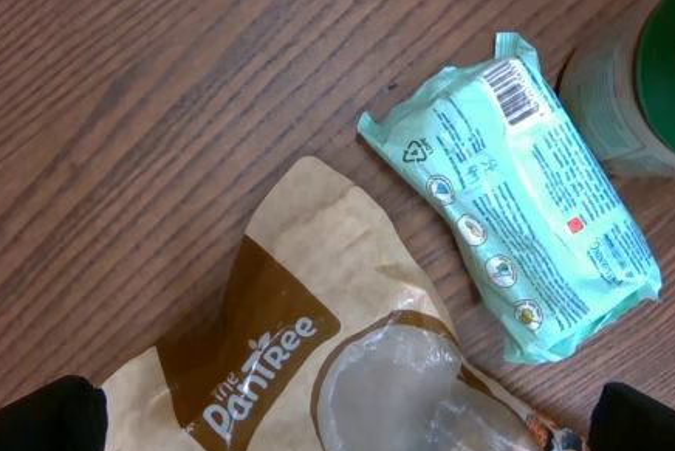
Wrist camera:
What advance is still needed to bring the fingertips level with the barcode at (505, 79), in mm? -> 136 mm
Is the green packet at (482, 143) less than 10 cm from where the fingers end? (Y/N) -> N
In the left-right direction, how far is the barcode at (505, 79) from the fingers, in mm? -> right: 66 mm
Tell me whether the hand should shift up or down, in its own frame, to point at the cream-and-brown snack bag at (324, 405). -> down
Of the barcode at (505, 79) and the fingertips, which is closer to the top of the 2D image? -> the barcode at (505, 79)
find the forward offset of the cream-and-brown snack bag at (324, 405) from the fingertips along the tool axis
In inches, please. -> 3.4 in
